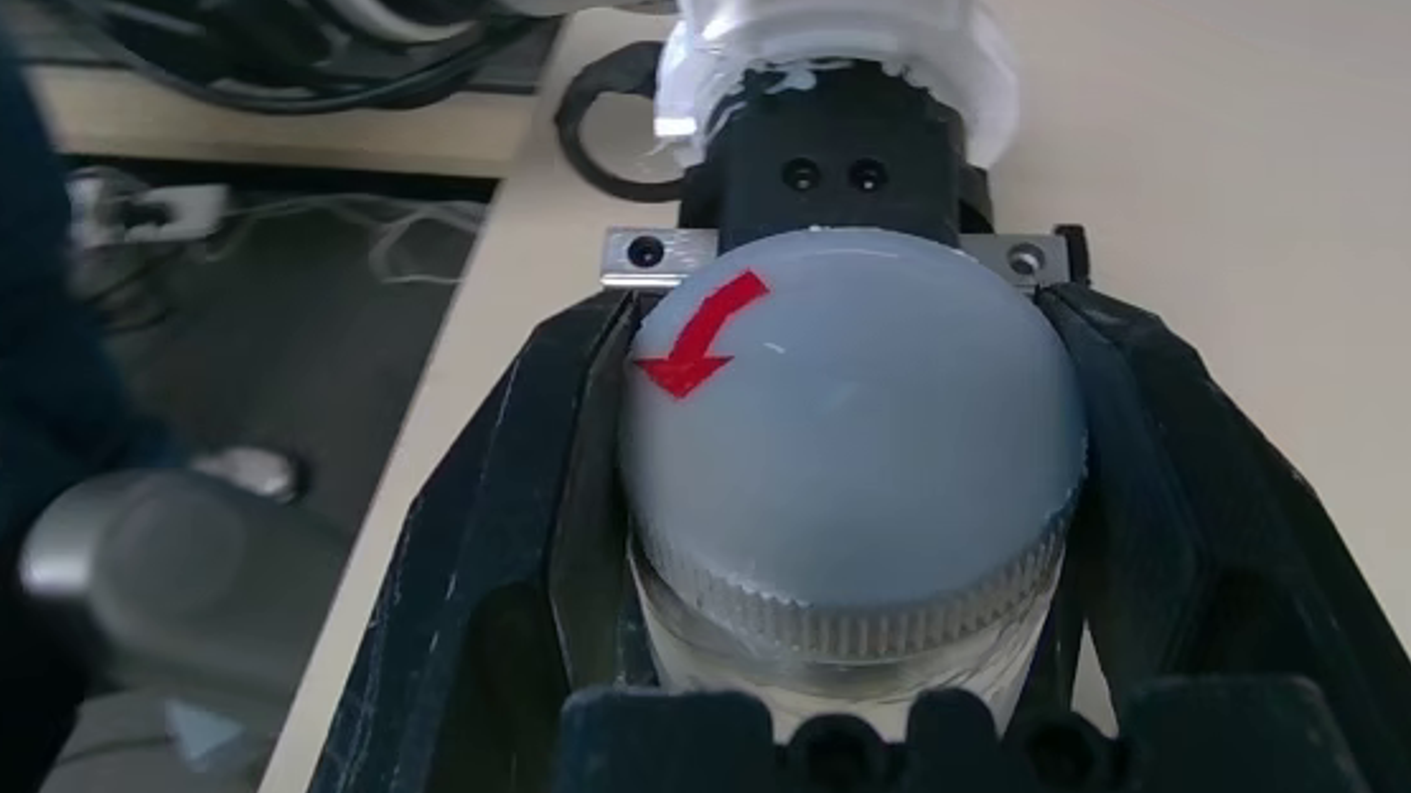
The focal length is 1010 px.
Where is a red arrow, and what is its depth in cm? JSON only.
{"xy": [687, 367], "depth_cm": 11.4}
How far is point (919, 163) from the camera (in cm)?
16.9
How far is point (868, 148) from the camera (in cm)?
17.2
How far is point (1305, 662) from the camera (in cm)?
7.6
